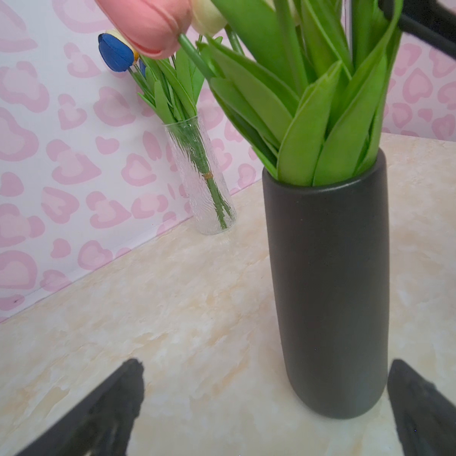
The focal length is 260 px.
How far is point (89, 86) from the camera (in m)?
0.428
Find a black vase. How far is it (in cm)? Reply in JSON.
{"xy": [329, 276], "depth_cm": 14.4}
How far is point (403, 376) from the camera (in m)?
0.085
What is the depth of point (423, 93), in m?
0.644
